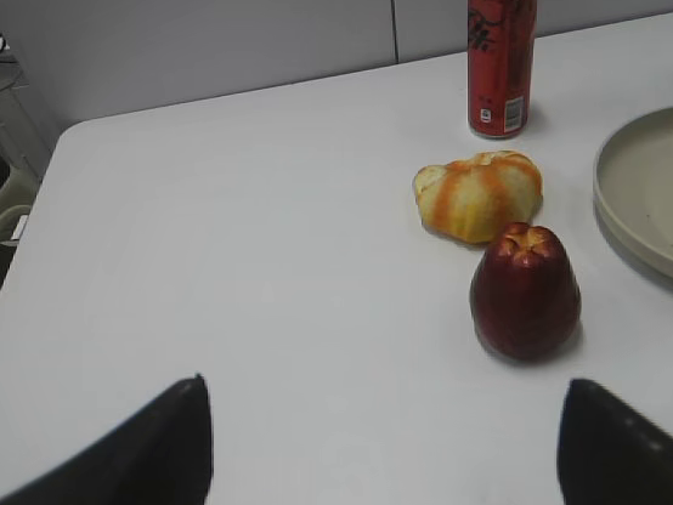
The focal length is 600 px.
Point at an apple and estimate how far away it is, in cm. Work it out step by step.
Position in the image: (524, 295)
Edges: (525, 223), (525, 359)
Size in the image = 359 - 223 = 136 px
Actual size ≈ 8.4 cm
Distance = focal length * actual size / size in the image = 600 * 8.4 / 136 = 37.1 cm
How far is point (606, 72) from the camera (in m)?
0.607
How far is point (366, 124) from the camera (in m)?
0.595
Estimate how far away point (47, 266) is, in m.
0.506
